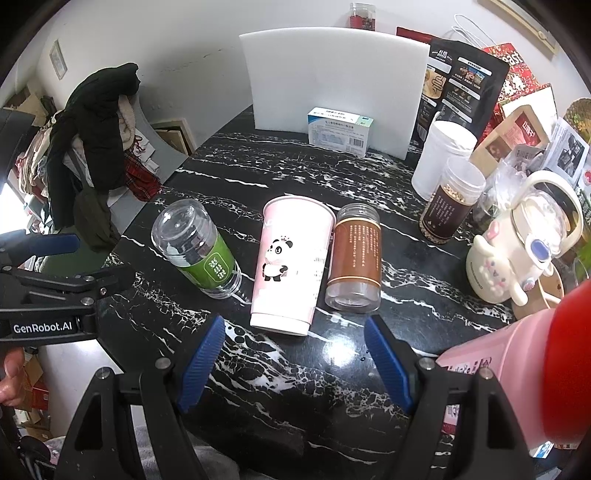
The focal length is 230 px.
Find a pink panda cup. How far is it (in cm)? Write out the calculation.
Pixel: (298, 225)
Edges: (257, 259), (323, 269)
Size in pixels = √((323 − 257)² + (269 − 259)²) = 67 px
True size ≈ 6.8 cm
Depth = focal length × true size ÷ size in pixels = 230 × 6.8 ÷ 67 = 23.3 cm
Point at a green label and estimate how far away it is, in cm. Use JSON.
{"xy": [212, 272], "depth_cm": 22.3}
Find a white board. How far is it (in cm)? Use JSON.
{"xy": [368, 74], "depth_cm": 28.1}
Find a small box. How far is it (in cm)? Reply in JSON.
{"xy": [337, 130], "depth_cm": 37.8}
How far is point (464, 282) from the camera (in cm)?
26.0
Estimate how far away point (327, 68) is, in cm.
30.4
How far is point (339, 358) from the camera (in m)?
0.23
